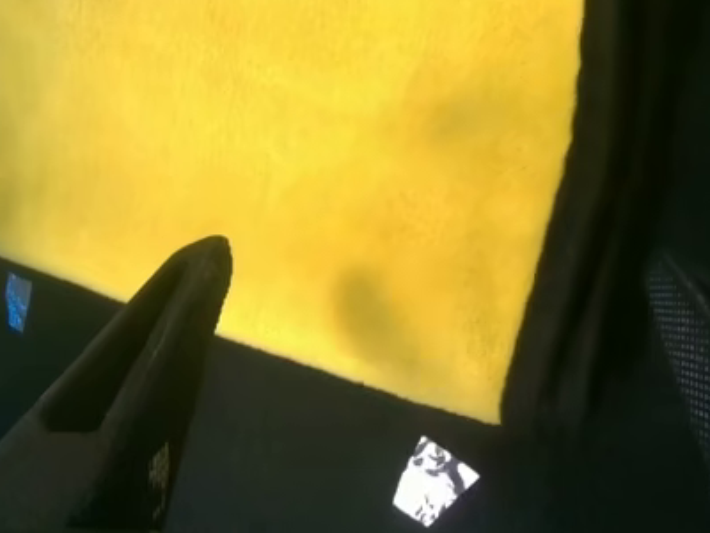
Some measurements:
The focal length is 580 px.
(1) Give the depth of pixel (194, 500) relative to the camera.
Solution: 0.228 m
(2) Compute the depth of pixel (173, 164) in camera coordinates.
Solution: 0.198 m
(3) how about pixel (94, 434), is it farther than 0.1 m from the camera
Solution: no
